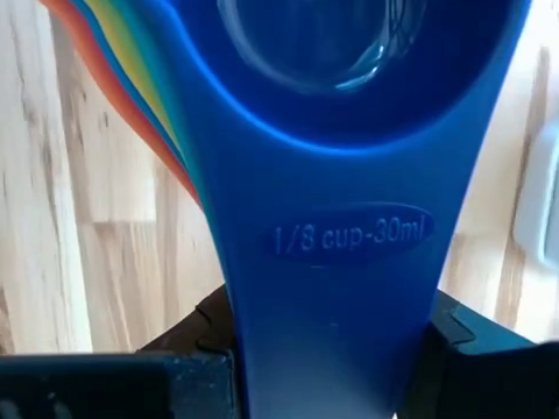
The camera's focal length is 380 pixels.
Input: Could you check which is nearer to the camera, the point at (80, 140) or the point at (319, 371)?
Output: point at (319, 371)
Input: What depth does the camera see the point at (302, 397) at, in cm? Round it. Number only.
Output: 7
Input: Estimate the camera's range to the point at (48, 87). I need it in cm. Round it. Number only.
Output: 19
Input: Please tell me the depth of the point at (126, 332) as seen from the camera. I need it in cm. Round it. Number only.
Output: 23
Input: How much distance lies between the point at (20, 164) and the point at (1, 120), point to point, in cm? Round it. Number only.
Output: 2
